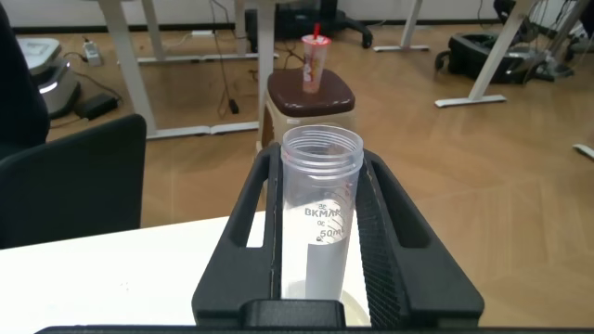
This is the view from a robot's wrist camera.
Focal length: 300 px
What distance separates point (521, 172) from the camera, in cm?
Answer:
around 156.5 cm
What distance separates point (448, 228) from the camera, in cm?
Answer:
around 126.2 cm
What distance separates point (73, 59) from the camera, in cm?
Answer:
around 215.8 cm
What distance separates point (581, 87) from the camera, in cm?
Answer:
around 235.4 cm
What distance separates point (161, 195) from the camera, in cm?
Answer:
around 128.8 cm
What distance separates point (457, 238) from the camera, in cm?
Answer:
around 122.5 cm
